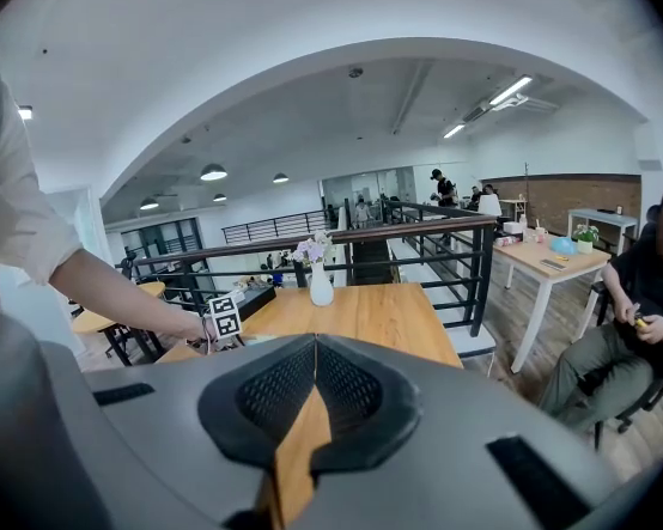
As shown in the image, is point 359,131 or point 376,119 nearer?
point 376,119

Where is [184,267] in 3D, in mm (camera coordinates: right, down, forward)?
(-1520, 52, 1556)

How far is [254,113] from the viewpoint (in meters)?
2.88

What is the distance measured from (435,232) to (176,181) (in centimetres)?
701.3

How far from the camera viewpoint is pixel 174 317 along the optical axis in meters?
0.36

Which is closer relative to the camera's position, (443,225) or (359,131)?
(443,225)

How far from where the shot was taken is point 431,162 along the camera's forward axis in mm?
5218

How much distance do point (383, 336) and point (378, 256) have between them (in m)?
5.46

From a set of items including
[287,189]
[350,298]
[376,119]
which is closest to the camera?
[350,298]

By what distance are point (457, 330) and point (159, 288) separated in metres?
2.67

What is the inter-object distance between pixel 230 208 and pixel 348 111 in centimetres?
601.7

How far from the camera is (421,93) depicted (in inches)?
105.92

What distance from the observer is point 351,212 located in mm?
6747

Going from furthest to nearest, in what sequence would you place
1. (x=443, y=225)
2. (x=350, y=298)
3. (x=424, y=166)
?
(x=424, y=166) > (x=443, y=225) > (x=350, y=298)

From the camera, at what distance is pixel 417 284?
34.34 inches

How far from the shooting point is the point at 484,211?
132.0 centimetres

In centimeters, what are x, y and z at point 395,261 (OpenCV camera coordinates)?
(41.8, -2.0, 115.4)

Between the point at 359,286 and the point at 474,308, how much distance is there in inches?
43.02

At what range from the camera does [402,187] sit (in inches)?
238.31

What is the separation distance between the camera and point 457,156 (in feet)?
16.15

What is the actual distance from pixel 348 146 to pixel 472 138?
4357mm

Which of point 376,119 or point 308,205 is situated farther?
point 308,205

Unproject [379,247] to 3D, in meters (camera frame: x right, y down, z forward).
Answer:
(1.620, -0.586, 5.937)
